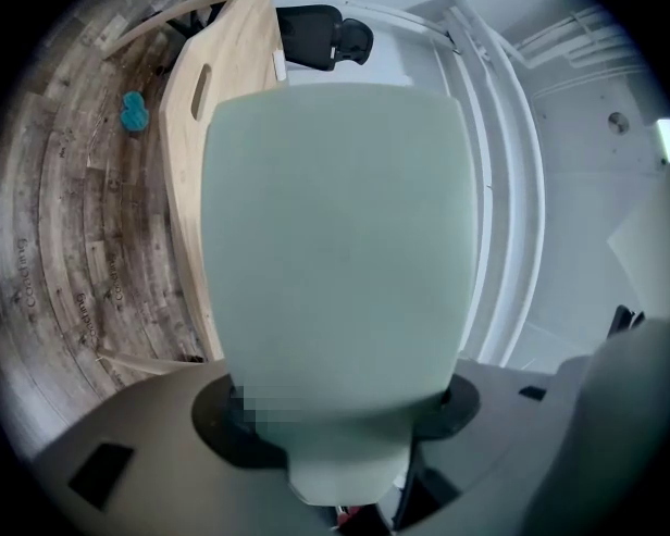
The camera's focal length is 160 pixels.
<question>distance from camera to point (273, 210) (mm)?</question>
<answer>50 mm.</answer>
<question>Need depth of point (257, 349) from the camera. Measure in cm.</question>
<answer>6 cm.</answer>
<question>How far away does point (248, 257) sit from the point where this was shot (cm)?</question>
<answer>5 cm.</answer>
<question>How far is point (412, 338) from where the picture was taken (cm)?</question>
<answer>6 cm.</answer>
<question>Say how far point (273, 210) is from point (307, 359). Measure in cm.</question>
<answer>6 cm.</answer>
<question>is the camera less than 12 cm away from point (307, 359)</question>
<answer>Yes.</answer>
